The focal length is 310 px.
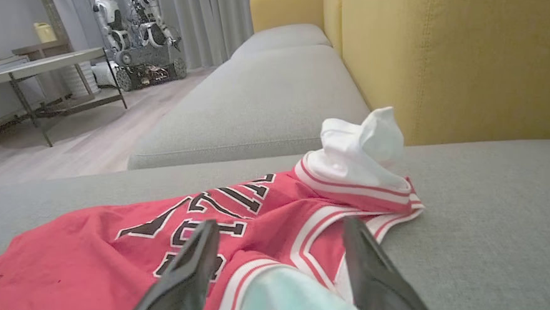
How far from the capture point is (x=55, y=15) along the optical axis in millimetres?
3098

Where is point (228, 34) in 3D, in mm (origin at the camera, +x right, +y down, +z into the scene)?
(-530, -1349, 3723)

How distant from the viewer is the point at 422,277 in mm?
217

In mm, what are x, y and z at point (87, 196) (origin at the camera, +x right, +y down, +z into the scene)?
(-261, 58, 423)

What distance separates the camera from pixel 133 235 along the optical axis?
0.864ft

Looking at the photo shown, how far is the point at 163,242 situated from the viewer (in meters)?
0.250

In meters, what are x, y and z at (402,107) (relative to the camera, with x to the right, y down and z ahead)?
(0.229, -0.084, 0.567)

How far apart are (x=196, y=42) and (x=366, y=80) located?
3.314 meters

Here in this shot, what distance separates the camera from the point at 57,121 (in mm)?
2517

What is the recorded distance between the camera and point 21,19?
2925mm

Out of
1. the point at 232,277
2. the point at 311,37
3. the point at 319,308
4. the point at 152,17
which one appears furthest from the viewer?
the point at 152,17

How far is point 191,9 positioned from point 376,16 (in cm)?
337.1

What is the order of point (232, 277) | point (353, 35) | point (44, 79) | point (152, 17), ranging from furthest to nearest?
point (152, 17)
point (44, 79)
point (353, 35)
point (232, 277)

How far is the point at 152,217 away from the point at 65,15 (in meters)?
4.036

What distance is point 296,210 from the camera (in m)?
0.267

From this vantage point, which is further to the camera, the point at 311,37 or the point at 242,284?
the point at 311,37

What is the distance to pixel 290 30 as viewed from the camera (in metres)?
2.285

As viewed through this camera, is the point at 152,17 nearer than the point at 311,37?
No

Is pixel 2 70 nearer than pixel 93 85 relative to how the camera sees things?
Yes

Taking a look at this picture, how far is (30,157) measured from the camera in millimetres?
1813

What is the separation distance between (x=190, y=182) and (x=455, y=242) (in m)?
0.314

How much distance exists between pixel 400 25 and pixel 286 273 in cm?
51.8

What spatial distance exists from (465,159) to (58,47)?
11.249ft
